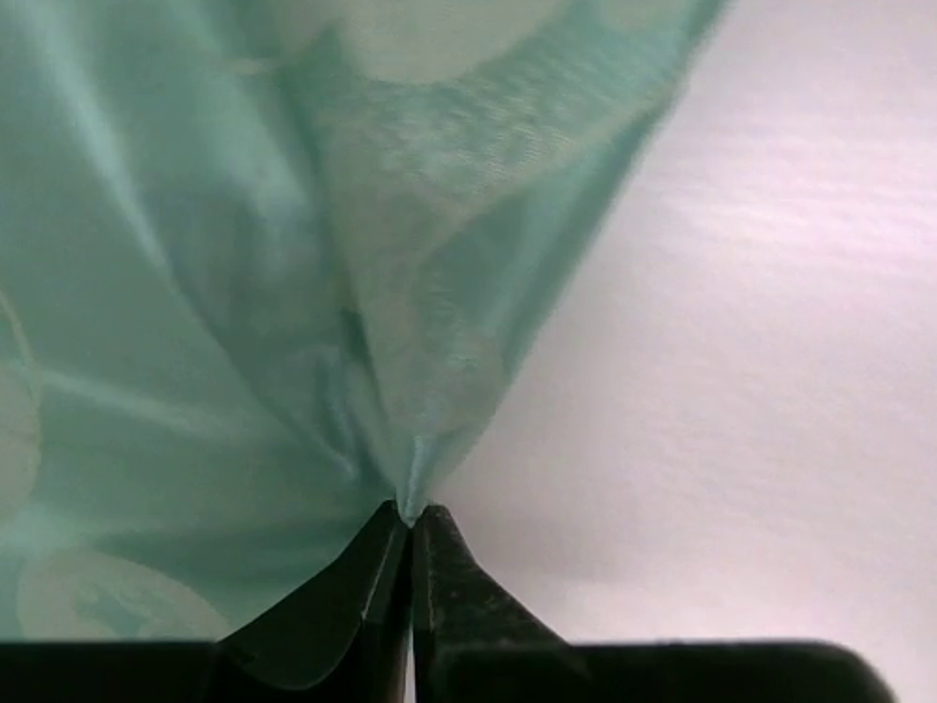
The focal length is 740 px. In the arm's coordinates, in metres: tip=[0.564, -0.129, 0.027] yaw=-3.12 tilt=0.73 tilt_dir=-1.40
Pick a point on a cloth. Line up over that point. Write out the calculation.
Cloth: pixel (119, 258)
Where the gripper would land: (412, 517)
Error right in the image ~ -0.068 m
Error up in the image ~ 0.053 m
Image right, in the arm's axes = (cos(yaw), sin(yaw)) = (cos(-3.12), sin(-3.12)) = (-1.000, -0.022)
Image up, in the arm's axes = (-sin(yaw), cos(yaw)) = (0.022, -1.000)
Move = error right * image right + error up * image up = -0.068 * (-1.000, -0.022) + 0.053 * (0.022, -1.000) = (0.069, -0.052) m
Goal = tip + move = (0.564, -0.129) + (0.069, -0.052) = (0.633, -0.181) m
Length of the move = sqrt(0.069**2 + (-0.052)**2) = 0.086 m
Lined up already (within 0.02 m)? 0.086 >= 0.02, so no
